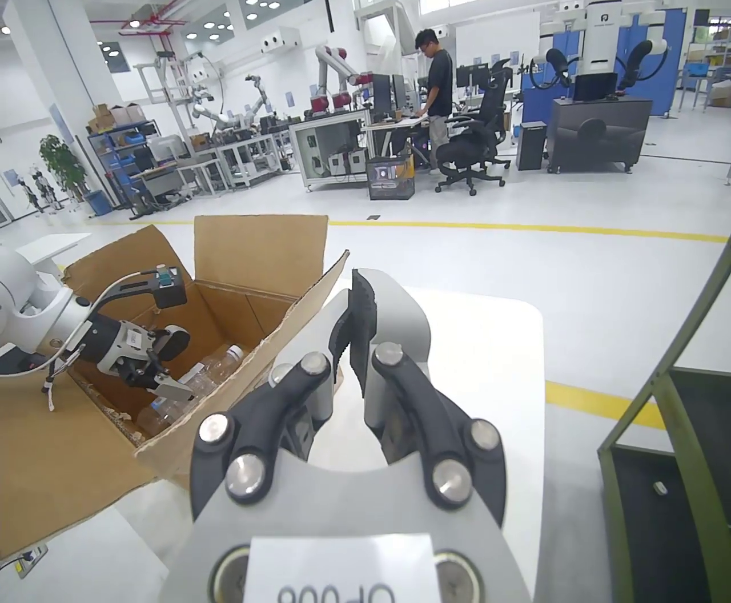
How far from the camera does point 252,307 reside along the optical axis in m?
0.462

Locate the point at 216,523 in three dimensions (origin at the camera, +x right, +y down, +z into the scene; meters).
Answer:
(-0.026, 0.044, 0.049)

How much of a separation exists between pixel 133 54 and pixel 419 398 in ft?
26.793

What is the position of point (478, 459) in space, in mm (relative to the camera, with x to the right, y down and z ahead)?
(29, 40, 61)

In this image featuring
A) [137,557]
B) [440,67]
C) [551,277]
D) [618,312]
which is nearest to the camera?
[137,557]

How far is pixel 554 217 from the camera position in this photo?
2.019 metres

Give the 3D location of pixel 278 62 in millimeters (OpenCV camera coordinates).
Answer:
(-1466, -4444, 5174)

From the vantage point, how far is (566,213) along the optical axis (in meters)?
2.023

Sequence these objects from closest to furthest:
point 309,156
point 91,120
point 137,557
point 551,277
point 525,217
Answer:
point 137,557
point 551,277
point 525,217
point 309,156
point 91,120

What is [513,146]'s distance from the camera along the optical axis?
356.5cm

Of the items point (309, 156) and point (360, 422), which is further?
point (309, 156)

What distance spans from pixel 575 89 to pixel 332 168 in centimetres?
280.2

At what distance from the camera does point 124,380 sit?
0.314 m

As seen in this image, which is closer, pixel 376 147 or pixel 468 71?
pixel 376 147

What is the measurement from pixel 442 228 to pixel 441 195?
79.8cm

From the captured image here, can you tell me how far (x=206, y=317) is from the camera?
518 millimetres

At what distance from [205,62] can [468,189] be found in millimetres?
5937

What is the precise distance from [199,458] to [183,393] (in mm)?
361

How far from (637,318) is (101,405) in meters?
1.794

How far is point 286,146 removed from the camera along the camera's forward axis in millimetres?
5093

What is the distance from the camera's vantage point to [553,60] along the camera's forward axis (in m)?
2.609

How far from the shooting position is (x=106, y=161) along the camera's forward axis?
14.436 feet

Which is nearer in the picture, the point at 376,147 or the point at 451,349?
the point at 451,349
